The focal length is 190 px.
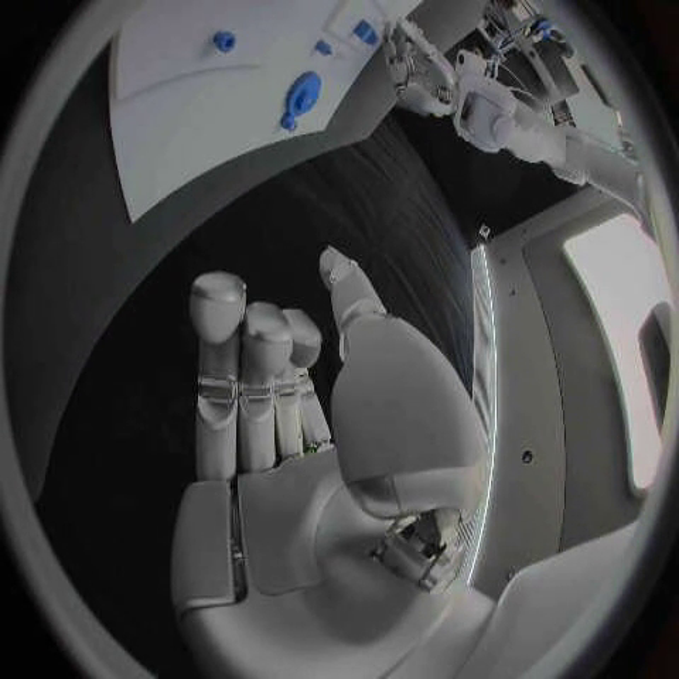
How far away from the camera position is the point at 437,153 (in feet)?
6.163

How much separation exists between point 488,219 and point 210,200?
3.266m

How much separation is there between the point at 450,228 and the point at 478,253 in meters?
0.768

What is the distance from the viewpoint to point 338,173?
3.077ft

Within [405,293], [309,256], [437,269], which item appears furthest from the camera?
[437,269]

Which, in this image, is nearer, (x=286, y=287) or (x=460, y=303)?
(x=286, y=287)

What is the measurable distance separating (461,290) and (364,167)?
4.499ft

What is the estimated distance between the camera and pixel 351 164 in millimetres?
1029

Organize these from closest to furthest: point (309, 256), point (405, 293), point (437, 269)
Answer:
1. point (309, 256)
2. point (405, 293)
3. point (437, 269)

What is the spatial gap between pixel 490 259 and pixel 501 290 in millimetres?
585

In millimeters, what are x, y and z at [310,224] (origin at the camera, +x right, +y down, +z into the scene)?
(-99, -397, 759)

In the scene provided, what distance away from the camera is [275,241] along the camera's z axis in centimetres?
64.9

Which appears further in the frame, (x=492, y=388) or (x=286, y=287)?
(x=492, y=388)

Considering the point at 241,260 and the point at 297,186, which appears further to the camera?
the point at 297,186

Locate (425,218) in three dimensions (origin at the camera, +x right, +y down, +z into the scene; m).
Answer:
(0.837, -0.890, 1.499)

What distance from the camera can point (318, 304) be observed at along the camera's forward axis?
71.4 centimetres

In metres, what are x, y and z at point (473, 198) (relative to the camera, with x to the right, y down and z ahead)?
(1.964, -1.591, 1.983)

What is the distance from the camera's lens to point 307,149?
13.89 inches

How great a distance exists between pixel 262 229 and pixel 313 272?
234 mm

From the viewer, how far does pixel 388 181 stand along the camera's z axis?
1248 mm

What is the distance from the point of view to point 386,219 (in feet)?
3.641

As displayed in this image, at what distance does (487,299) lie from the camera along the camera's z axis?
177.1cm

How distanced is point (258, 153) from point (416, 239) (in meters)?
1.356
